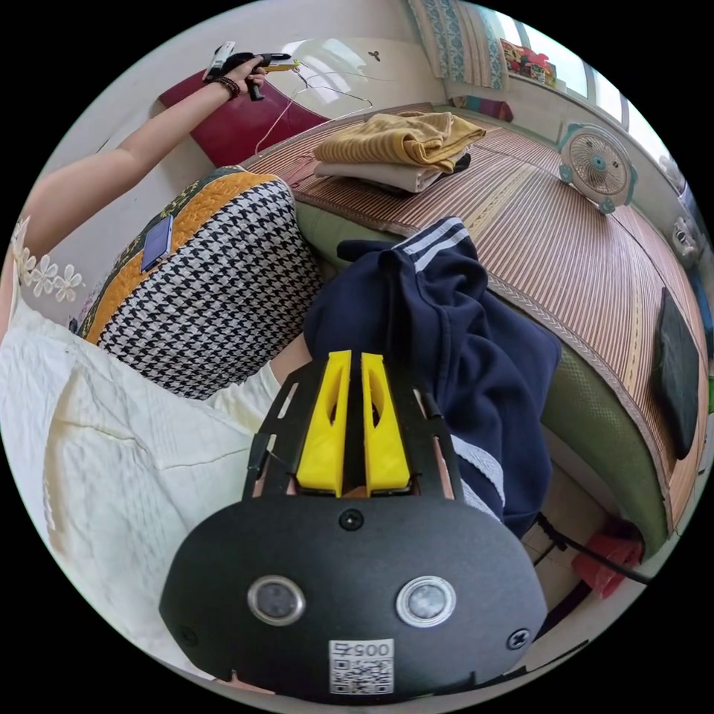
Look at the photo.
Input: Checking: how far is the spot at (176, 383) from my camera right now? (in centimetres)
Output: Depth: 45.7cm.
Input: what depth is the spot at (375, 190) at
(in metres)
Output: Close to 0.442m.
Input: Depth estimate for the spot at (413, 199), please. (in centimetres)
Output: Maybe 39.8cm.
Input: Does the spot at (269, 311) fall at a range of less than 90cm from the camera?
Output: Yes.
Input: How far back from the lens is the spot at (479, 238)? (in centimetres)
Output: Somewhere near 33.3cm.
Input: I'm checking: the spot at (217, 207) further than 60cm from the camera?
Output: No.
